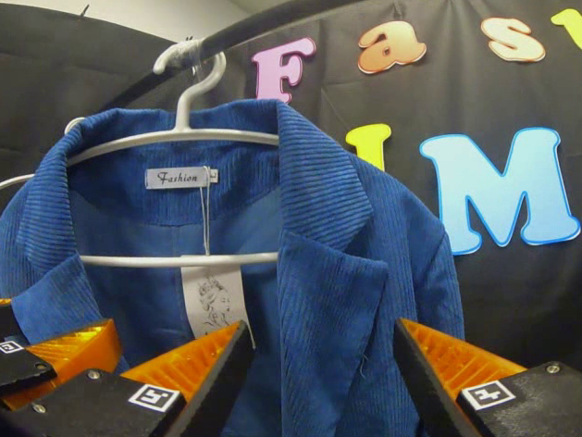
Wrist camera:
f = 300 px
camera-to-point at (260, 75) distance = 0.97m
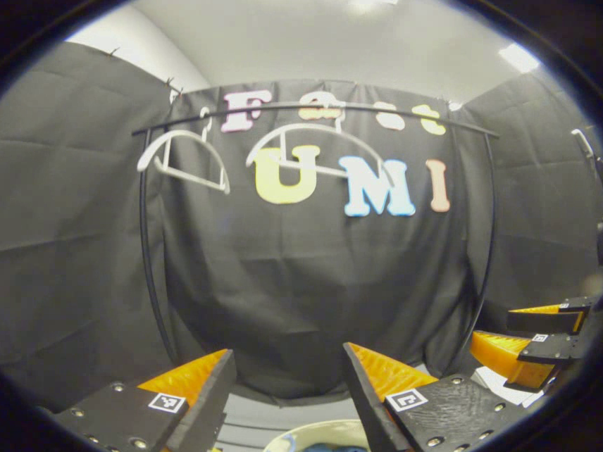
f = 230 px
camera-to-point at (275, 376) distance = 0.86m
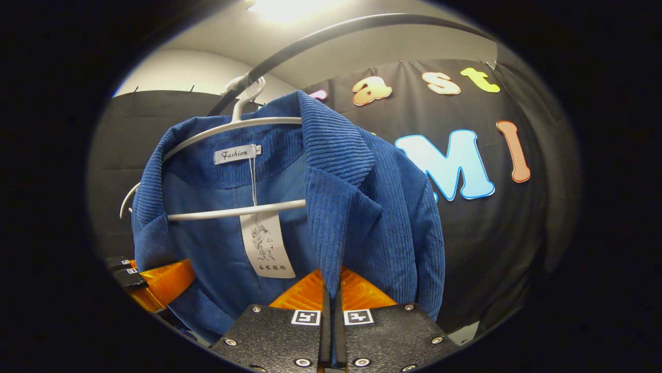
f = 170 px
camera-to-point at (385, 266) distance = 0.13m
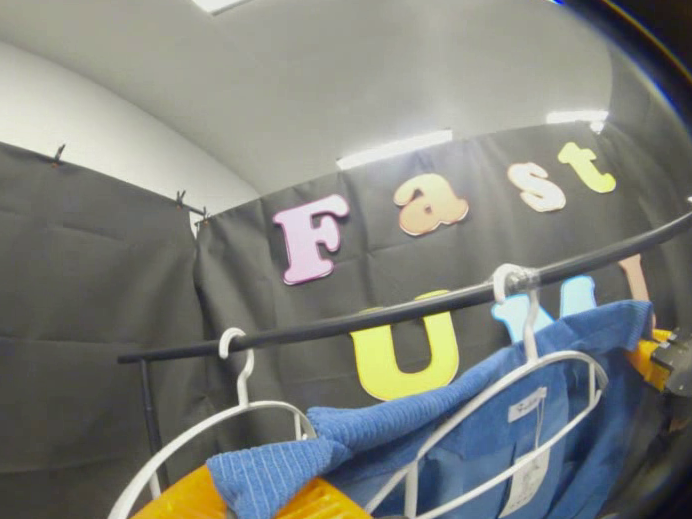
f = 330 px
camera-to-point at (237, 301) distance = 1.12m
